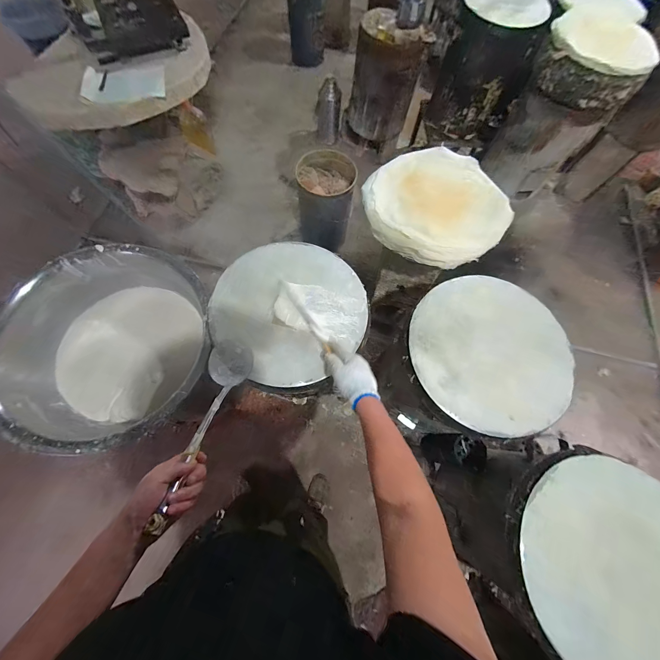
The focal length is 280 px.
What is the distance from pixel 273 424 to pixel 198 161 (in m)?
1.543

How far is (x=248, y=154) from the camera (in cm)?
211.3

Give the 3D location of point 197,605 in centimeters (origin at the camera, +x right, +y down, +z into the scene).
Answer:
(-20.3, 42.2, 42.7)

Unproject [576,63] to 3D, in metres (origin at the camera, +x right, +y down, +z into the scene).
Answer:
(0.958, -1.037, 1.084)

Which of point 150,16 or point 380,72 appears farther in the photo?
point 380,72

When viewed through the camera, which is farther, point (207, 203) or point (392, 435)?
point (207, 203)

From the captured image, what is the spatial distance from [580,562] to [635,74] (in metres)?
1.651

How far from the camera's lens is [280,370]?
65.5 centimetres

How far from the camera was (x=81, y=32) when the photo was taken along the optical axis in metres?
1.233

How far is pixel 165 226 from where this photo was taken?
169.1 cm

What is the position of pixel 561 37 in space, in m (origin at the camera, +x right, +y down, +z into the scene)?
(0.906, -1.147, 1.092)

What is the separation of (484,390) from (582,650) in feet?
1.531

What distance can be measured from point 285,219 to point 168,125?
2.519 ft

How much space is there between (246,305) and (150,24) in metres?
1.416

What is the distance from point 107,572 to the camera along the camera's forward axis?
32.8 centimetres

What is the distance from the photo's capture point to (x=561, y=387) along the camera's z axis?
2.084 ft

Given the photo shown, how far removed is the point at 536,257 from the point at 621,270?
447mm

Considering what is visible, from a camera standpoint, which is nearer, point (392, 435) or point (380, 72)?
point (392, 435)

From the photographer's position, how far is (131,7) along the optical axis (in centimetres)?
115.7

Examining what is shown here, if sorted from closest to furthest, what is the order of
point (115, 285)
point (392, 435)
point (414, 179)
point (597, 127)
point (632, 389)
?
point (392, 435) → point (414, 179) → point (115, 285) → point (632, 389) → point (597, 127)

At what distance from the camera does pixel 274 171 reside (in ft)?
7.279

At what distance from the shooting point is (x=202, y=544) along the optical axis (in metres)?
0.470

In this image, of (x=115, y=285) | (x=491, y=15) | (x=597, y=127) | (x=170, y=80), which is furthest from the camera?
(x=597, y=127)
